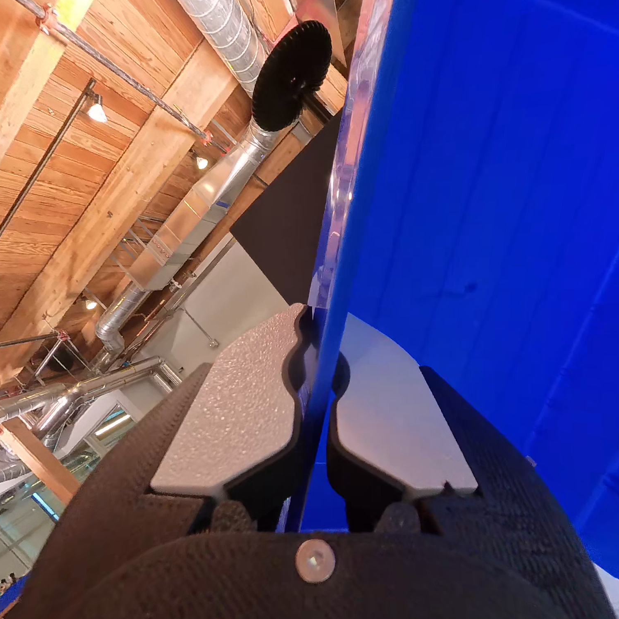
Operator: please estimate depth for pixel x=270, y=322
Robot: roughly 4.5 in
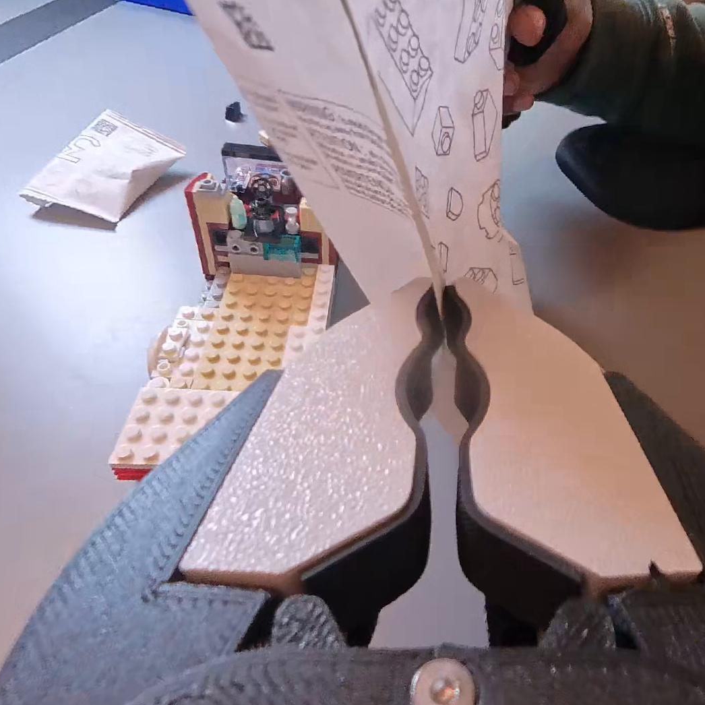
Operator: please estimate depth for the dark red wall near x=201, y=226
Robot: roughly 10.3 in
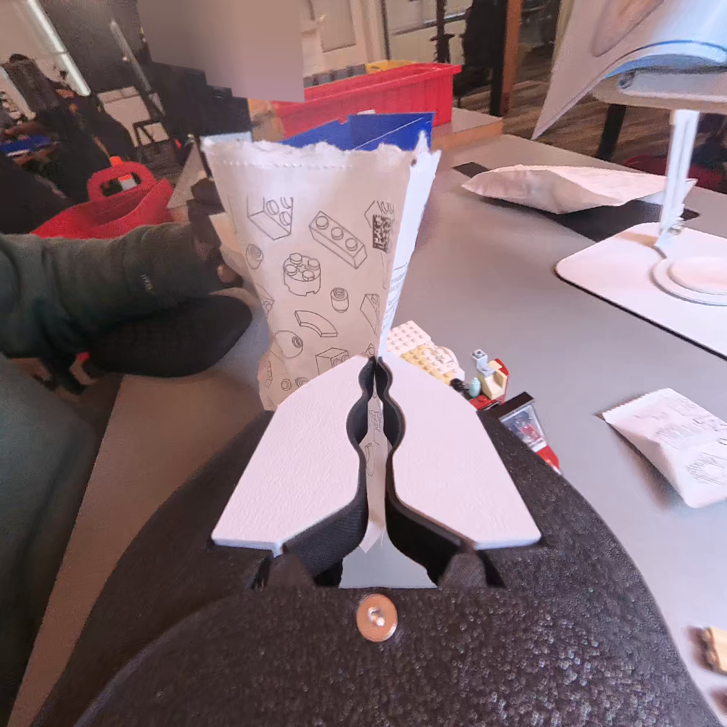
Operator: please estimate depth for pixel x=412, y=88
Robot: roughly 30.5 in
